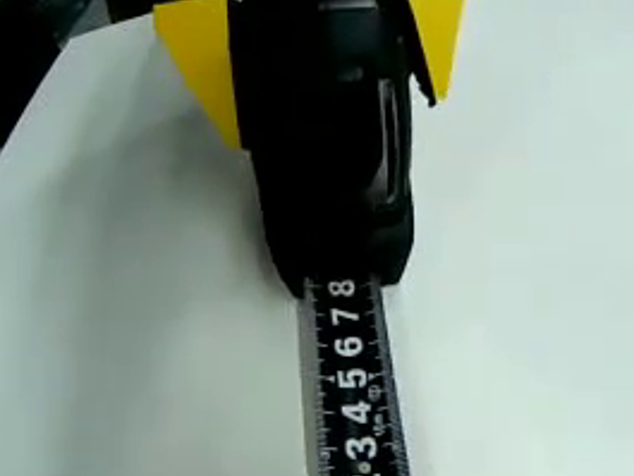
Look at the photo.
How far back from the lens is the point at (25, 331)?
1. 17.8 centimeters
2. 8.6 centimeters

1

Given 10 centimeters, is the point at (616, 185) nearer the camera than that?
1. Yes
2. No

2

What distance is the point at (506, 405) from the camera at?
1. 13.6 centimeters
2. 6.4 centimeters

1

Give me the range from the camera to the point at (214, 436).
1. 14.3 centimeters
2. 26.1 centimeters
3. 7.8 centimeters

1

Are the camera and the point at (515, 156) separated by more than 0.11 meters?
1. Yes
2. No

1

